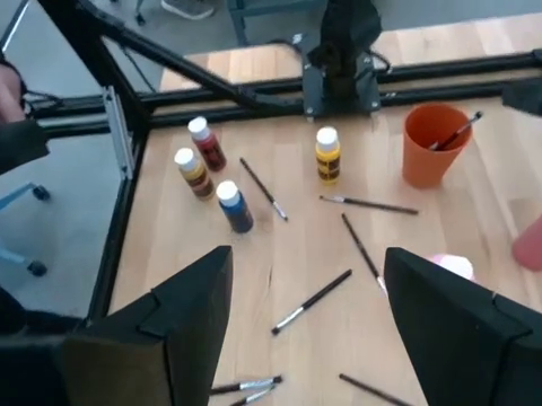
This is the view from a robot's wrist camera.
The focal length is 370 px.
Question: Which of pixel (364, 87) or pixel (342, 333) is the shorter distance from the camera? Reply in plain English.
Answer: Comparing pixel (364, 87) and pixel (342, 333), the smaller distance from the camera belongs to pixel (342, 333).

Question: Need to know the nearer one: pixel (5, 36) or pixel (302, 237). Reply in plain English.
Answer: The nearer to the camera, of pixel (5, 36) and pixel (302, 237), is pixel (302, 237).

Question: Kindly provide the distance between pixel (364, 87) and pixel (20, 43). Give it in inches. Reply in plain English.
Answer: Measured in 3D, the distance from pixel (364, 87) to pixel (20, 43) is 106.8 inches.

Question: Which object, pixel (452, 203) or pixel (20, 43), has more distance to the camera? Reply in plain English.
Answer: Between pixel (20, 43) and pixel (452, 203), the one that lies farther from the camera is pixel (20, 43).

